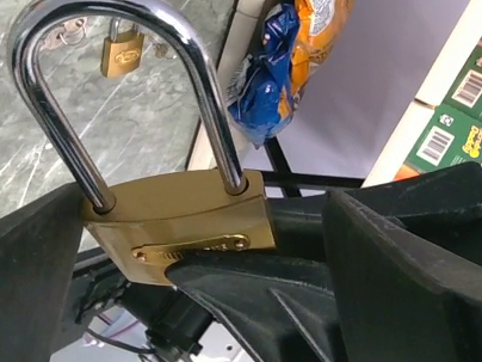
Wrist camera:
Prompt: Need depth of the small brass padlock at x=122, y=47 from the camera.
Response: ~36.6 centimeters.

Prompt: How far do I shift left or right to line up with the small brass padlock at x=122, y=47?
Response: Left by 7.4 centimeters.

